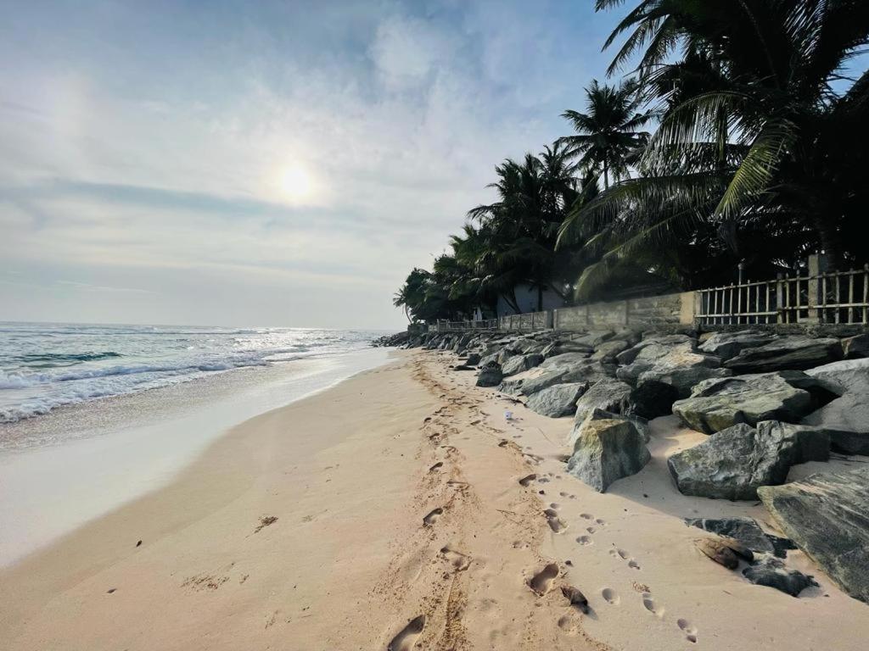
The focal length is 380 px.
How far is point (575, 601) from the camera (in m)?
1.996
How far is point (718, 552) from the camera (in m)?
2.193
